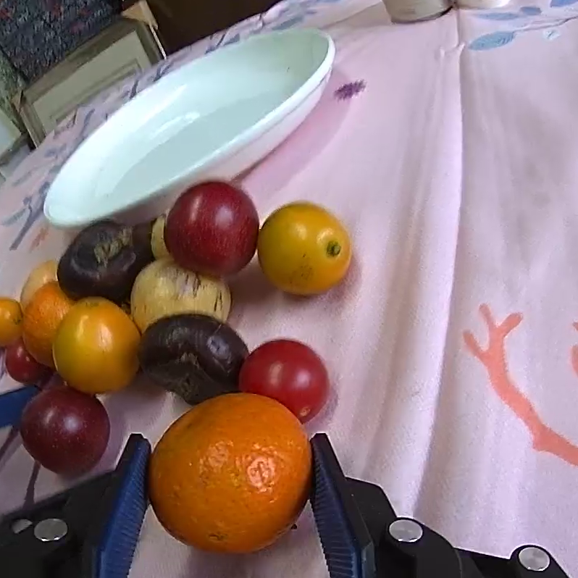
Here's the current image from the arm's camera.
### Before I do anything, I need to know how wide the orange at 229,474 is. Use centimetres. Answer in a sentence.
The span of the orange at 229,474 from edge to edge is 4.1 cm.

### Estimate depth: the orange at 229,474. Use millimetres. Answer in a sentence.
The distance between the lens and the orange at 229,474 is 104 mm.

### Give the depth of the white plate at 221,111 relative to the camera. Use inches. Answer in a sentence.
The z-distance from the camera to the white plate at 221,111 is 13.3 in.

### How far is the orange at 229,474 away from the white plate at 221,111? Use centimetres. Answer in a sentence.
The estimated distance from the white plate at 221,111 to the orange at 229,474 is 32.0 cm.

